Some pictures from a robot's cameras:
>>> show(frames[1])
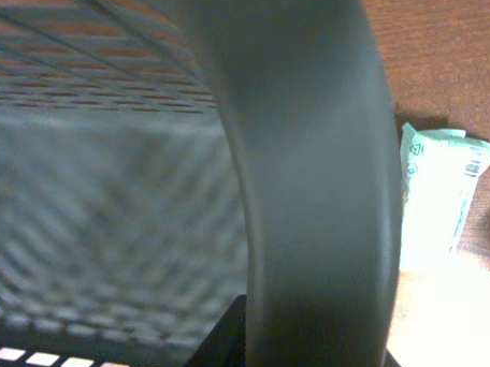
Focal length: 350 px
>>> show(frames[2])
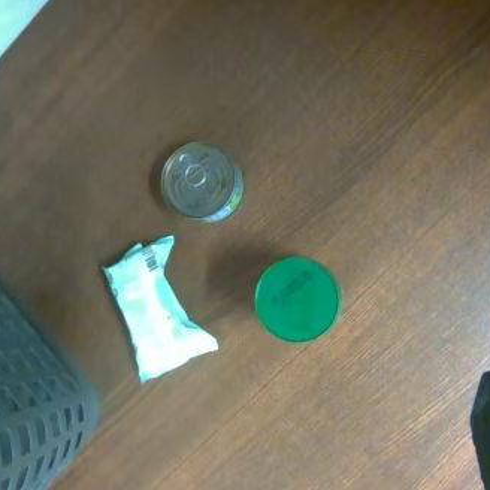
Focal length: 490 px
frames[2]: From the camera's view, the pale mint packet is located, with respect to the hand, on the left.
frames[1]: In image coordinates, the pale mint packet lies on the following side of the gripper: right.
